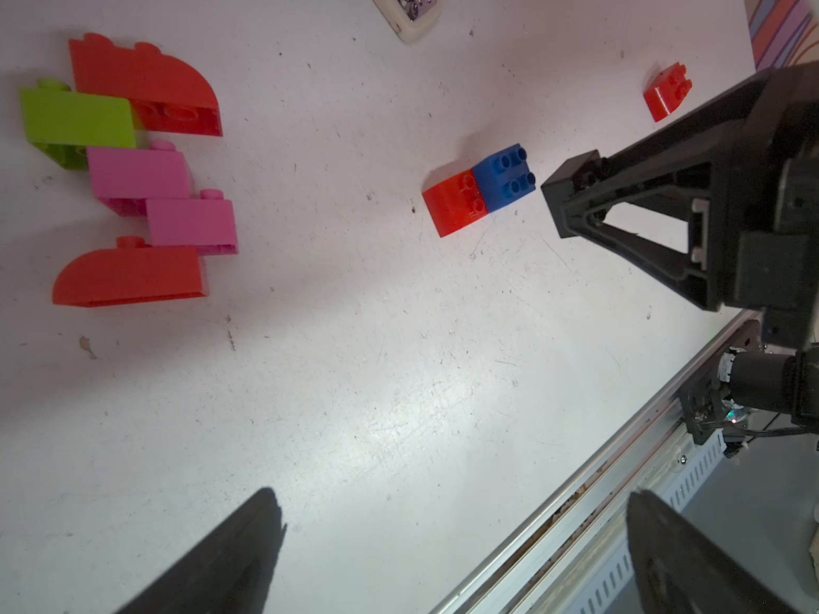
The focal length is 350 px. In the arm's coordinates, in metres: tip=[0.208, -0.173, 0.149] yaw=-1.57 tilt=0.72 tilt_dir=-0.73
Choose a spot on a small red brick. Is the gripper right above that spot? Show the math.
Small red brick: pixel (666, 90)
Spot straight below the gripper: (334, 409)
Error right in the image ~ 0.329 m
Error up in the image ~ 0.276 m
Image right, in the arm's axes = (cos(yaw), sin(yaw)) = (cos(-1.57), sin(-1.57)) = (0.001, -1.000)
Image up, in the arm's axes = (-sin(yaw), cos(yaw)) = (1.000, 0.001)
Move = error right * image right + error up * image up = 0.329 * (0.001, -1.000) + 0.276 * (1.000, 0.001) = (0.276, -0.329) m
New position = tip + move = (0.208, -0.173) + (0.276, -0.329) = (0.484, -0.502) m
Distance to move = sqrt(0.276**2 + (-0.329)**2) = 0.429 m
Lined up (within 0.02 m)? 0.429 >= 0.02, so no
